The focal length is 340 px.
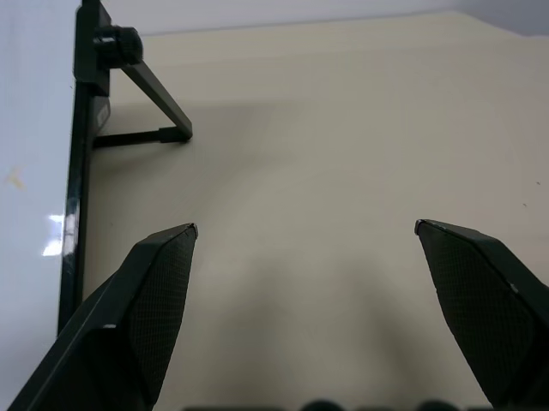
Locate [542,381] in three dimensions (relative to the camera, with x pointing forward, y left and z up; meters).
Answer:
(0.060, -0.049, -0.032)

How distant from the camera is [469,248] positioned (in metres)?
0.08

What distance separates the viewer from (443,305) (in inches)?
3.49

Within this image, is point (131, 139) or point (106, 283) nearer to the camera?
point (106, 283)

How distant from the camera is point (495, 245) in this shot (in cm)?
7.5

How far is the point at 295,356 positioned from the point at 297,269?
40 millimetres

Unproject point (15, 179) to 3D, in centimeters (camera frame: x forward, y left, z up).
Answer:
(10.7, 8.2, 0.8)

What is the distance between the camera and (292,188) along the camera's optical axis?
19.4 centimetres

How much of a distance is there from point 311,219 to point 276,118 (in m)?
0.10

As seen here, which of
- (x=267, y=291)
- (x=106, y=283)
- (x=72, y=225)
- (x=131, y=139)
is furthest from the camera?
(x=131, y=139)

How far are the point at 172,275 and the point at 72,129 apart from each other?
2.72 inches

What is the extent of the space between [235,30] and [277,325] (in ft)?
1.18

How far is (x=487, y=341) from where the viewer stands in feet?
0.23

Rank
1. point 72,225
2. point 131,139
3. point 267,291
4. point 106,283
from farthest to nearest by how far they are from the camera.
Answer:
point 131,139
point 267,291
point 72,225
point 106,283

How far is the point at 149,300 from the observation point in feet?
0.22

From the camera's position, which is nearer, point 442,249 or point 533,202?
point 442,249

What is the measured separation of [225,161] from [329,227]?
8.5 cm

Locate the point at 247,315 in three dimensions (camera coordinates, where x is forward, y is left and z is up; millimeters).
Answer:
(133, 9, -44)

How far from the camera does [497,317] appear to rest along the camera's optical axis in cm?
6.7

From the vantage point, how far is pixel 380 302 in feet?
0.42

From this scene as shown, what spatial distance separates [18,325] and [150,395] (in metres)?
0.05

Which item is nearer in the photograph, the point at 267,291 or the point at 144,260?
the point at 144,260

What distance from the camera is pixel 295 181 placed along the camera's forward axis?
198 mm
